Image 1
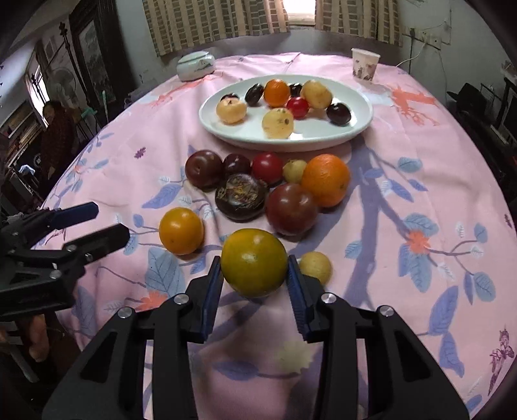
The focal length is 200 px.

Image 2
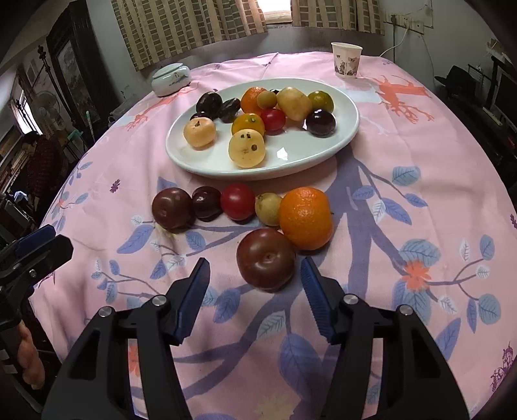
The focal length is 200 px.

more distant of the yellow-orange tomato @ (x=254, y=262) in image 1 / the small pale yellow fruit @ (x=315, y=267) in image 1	the small pale yellow fruit
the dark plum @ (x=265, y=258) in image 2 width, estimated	0.04 m
